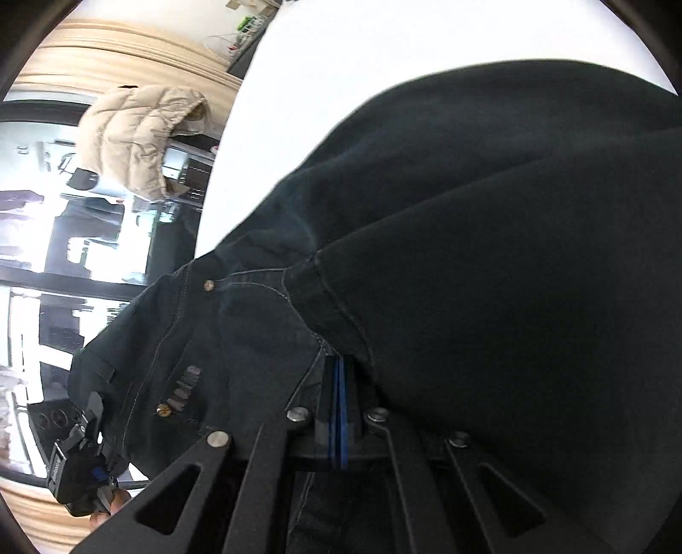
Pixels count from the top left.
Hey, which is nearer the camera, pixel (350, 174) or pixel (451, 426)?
Pixel (451, 426) is closer to the camera.

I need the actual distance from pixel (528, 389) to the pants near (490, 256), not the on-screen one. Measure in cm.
roughly 4.3 cm

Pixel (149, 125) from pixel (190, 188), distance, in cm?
Approximately 53.6 cm.

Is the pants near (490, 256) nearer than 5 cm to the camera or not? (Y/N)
N

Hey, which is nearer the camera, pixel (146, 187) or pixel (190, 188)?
Pixel (146, 187) is in front.

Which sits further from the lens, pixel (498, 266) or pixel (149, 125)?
Pixel (149, 125) is farther.

